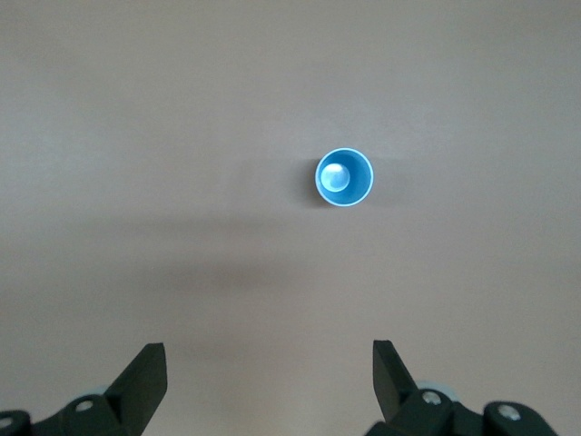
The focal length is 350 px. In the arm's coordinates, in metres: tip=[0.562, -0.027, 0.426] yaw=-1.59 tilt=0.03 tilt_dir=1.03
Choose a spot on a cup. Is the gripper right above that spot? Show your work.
Cup: at (344, 176)
Going straight down, the gripper lands at: (290, 228)
Gap right in the picture ≈ 0.089 m
Gap up in the picture ≈ 0.087 m
Picture right, in the arm's axes = (cos(yaw), sin(yaw)) = (cos(-1.59), sin(-1.59)) = (-0.019, -1.000)
Picture up, in the arm's axes = (-sin(yaw), cos(yaw)) = (1.000, -0.019)
Move = gap right · picture right + gap up · picture up = 0.089 · (-0.019, -1.000) + 0.087 · (1.000, -0.019) = (0.085, -0.091) m
New position = tip + move = (0.562, -0.027) + (0.085, -0.091) = (0.647, -0.118) m
Length of the move = √(0.085² + (-0.091)²) = 0.125 m
Lined up (within 0.02 m)? 0.125 ≥ 0.02, so no
